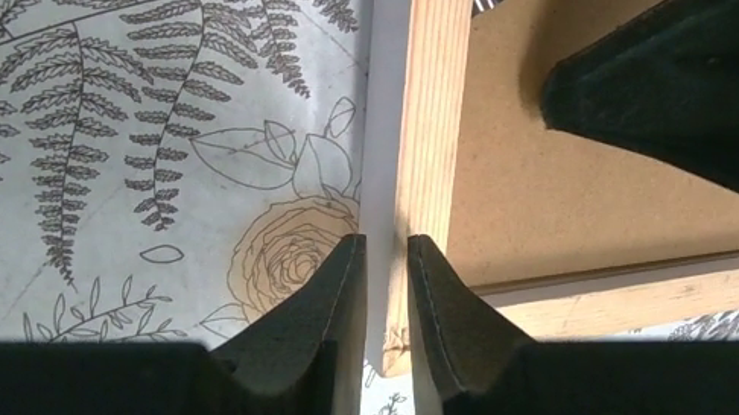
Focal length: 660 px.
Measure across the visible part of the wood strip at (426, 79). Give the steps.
True span ≈ 2.3 cm
Endpoints: (369, 75), (463, 83)
Apparent span = sqrt((463 - 369)^2 + (83 - 75)^2) = 94 px
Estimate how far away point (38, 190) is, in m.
0.137
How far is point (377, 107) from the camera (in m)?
0.156
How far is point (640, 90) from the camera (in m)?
0.147
